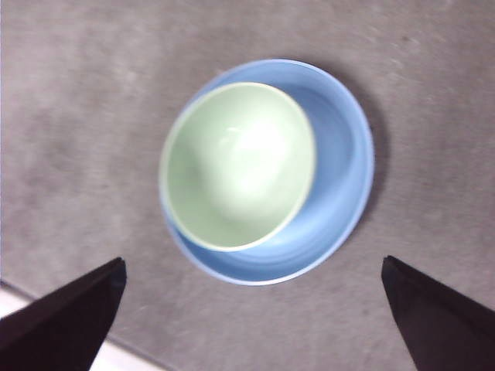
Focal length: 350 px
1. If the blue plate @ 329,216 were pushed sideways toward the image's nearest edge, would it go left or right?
right
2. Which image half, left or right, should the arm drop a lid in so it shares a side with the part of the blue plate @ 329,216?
right
